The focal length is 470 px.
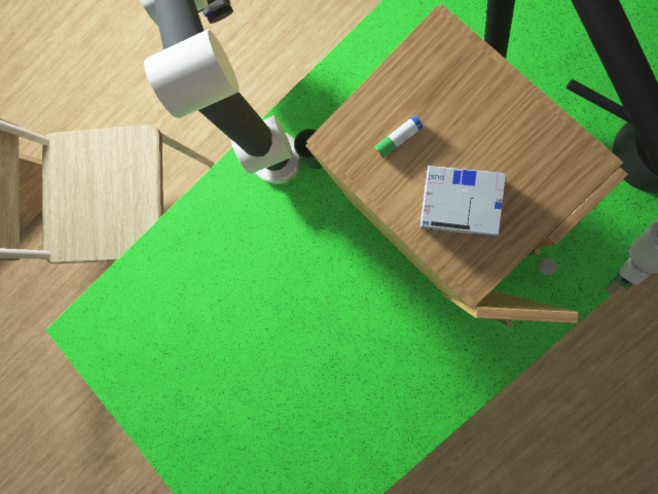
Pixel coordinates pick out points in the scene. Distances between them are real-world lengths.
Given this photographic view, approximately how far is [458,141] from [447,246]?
135 mm

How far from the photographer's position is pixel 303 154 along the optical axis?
1.199 metres

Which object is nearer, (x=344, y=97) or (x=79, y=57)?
(x=344, y=97)

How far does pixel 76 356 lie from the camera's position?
1.294m

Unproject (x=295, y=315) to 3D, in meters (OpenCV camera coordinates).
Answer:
(-0.085, 0.175, 1.201)

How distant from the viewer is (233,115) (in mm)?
852

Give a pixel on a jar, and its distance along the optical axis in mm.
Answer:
[218,10], 1165 mm

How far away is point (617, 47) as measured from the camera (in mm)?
586

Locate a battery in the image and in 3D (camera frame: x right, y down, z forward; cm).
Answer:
[399,136], at (9.0, -14.0, 59.0)

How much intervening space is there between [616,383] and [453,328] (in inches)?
38.41

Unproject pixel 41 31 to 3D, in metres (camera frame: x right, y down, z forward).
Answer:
(-1.293, -0.971, 2.136)

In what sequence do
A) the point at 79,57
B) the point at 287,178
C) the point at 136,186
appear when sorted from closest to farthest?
1. the point at 287,178
2. the point at 136,186
3. the point at 79,57

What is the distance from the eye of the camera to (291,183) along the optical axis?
47.96 inches

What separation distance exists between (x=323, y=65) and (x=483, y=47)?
694 millimetres

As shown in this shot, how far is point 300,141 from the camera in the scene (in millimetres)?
1143

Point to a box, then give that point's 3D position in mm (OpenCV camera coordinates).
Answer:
(463, 201), at (163, -56, 562)

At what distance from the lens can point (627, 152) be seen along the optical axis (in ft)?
3.341

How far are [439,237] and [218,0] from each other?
0.916 m

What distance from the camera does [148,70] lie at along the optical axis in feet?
2.357
